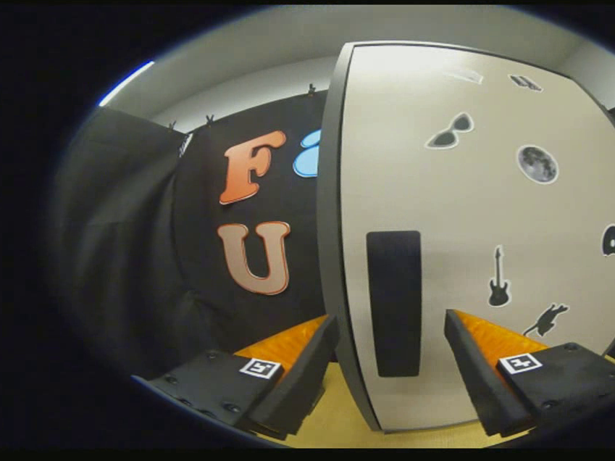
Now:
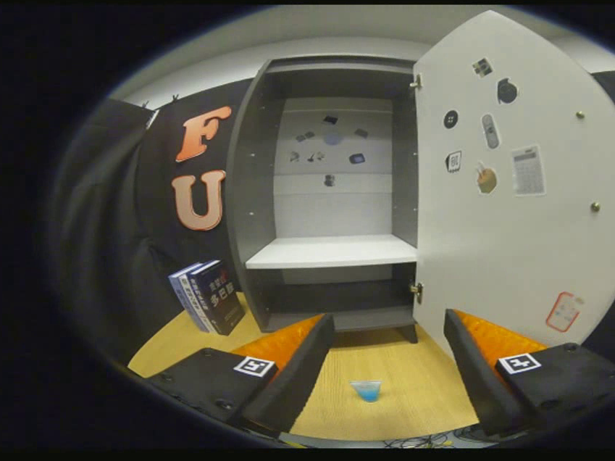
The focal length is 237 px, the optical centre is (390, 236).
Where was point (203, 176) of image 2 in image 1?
[259, 227]
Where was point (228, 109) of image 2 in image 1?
[282, 135]
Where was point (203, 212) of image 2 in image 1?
[263, 274]
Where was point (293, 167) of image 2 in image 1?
hidden
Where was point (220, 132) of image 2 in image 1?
[274, 166]
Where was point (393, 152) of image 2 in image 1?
hidden
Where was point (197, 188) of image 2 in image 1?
[251, 242]
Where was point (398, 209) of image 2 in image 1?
hidden
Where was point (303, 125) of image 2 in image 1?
hidden
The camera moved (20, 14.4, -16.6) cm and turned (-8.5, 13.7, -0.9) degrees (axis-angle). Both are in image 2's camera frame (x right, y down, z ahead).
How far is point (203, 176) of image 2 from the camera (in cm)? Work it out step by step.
Match in image 1: (259, 227)
Lens distortion: too large to triangulate
Estimated depth ≈ 71.7 cm
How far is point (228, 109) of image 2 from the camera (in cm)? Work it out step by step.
Match in image 1: (282, 135)
Lens distortion: too large to triangulate
Estimated depth ≈ 69.5 cm
